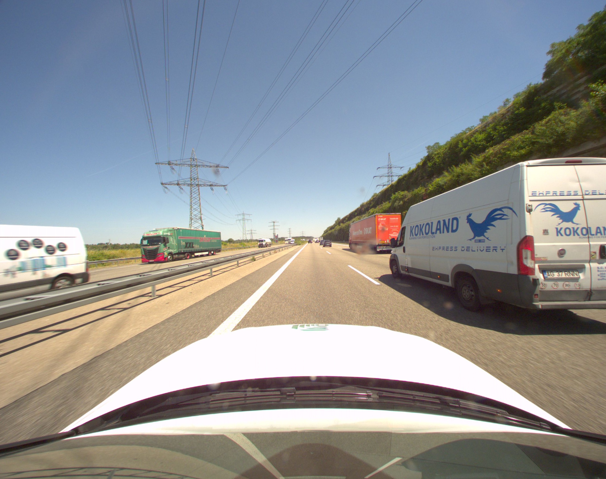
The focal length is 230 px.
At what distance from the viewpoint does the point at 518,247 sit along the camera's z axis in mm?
3549

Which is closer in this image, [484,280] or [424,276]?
[484,280]

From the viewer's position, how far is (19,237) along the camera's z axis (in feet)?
22.5

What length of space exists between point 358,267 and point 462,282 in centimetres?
759

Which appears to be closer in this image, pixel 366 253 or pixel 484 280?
pixel 484 280

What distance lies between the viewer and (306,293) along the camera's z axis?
21.2ft

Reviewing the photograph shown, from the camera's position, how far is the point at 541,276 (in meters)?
3.19

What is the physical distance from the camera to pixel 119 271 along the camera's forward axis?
10.2 meters

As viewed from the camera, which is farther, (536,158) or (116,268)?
(116,268)

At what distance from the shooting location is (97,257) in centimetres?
920

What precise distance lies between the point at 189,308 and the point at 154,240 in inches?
1011

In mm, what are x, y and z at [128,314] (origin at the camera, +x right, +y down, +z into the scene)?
(-3934, 1658, 4989)

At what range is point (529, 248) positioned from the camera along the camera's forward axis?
3.36 m

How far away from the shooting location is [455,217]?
513 centimetres

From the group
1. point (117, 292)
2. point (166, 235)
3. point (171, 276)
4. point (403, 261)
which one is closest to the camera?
point (117, 292)

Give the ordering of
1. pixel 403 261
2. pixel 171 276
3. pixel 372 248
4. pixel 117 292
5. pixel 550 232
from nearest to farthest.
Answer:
pixel 550 232, pixel 117 292, pixel 171 276, pixel 403 261, pixel 372 248

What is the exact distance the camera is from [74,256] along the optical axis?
8.32 metres

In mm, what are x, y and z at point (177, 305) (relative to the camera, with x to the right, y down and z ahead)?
(-3225, 1638, 5627)

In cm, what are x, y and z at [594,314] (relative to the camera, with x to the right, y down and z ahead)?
(334, 87, 263)

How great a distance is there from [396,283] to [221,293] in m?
5.68

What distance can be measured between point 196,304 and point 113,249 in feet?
24.6

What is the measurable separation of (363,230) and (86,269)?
2443 cm

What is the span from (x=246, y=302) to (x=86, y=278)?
24.9 ft
